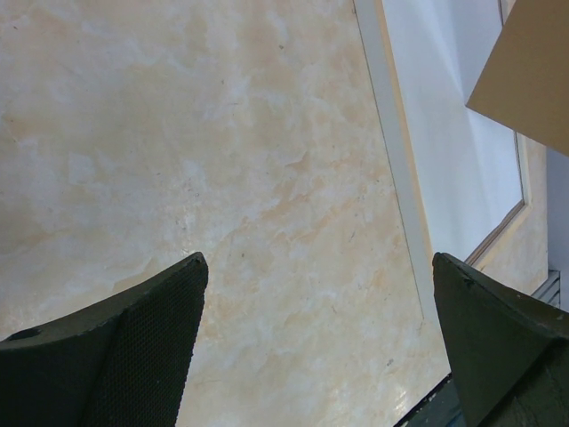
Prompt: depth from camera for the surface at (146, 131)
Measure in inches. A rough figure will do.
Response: ~9 in

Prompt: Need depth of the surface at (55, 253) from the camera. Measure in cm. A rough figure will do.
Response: ~21 cm

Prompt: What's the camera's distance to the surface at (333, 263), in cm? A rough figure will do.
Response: ~35 cm

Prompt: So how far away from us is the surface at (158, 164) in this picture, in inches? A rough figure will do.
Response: ~10 in

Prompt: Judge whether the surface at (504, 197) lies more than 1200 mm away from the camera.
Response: no

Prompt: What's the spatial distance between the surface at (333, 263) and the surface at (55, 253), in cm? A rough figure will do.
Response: ~22 cm

